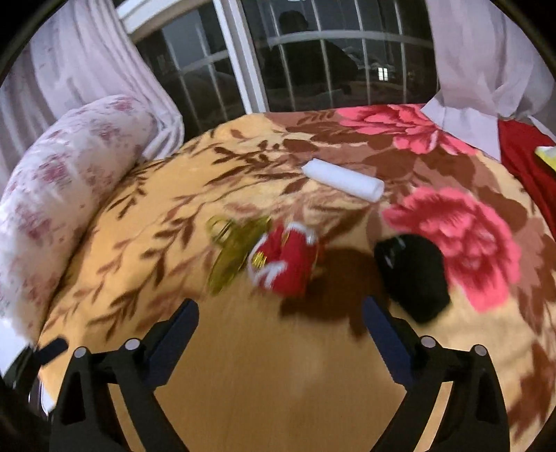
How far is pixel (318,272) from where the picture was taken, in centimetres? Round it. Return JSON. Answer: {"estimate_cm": 20}
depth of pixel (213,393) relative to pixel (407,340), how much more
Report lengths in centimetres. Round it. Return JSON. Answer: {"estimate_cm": 7}
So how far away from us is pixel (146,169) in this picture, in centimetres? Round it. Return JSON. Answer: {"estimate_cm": 46}
